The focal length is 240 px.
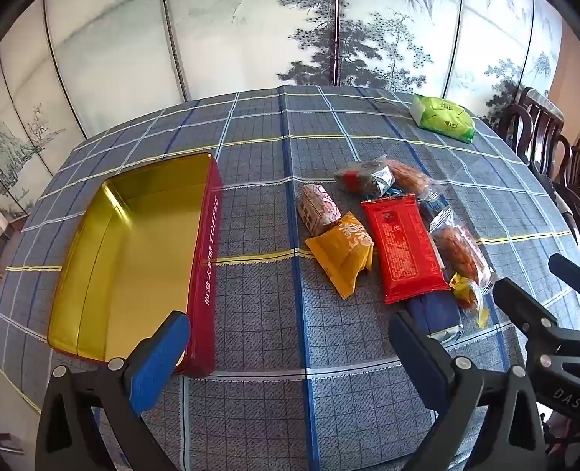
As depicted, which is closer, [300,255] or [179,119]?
[300,255]

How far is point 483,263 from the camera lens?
0.19 meters

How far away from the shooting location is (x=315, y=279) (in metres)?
0.21

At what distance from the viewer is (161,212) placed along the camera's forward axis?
10.69 inches

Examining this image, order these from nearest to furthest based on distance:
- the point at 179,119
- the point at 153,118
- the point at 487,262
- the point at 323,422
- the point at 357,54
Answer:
the point at 323,422 < the point at 487,262 < the point at 179,119 < the point at 153,118 < the point at 357,54

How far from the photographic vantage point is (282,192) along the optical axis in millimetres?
280

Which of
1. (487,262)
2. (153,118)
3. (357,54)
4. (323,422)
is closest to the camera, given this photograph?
(323,422)

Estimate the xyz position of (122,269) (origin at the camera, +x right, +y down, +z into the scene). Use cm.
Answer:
(-19.6, 3.8, 22.4)

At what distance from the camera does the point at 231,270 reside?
219 millimetres

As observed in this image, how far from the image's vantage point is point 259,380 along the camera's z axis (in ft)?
0.52

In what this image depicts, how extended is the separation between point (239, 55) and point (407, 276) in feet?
2.43

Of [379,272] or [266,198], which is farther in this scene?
[266,198]

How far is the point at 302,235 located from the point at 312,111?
0.31m

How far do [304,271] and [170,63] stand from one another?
2.554 feet

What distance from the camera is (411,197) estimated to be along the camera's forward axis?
0.756 ft

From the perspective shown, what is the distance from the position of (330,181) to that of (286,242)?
108 mm

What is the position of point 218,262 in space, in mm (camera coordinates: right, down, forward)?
(-70, 27, 225)

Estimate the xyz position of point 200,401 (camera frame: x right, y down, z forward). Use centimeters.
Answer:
(-7.2, 13.3, 14.5)

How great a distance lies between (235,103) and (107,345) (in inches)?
20.42

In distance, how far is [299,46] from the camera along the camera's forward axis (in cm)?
54.1

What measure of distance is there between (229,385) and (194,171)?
0.25 metres

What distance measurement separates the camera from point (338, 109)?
1.415 ft

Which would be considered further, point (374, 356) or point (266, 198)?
point (266, 198)
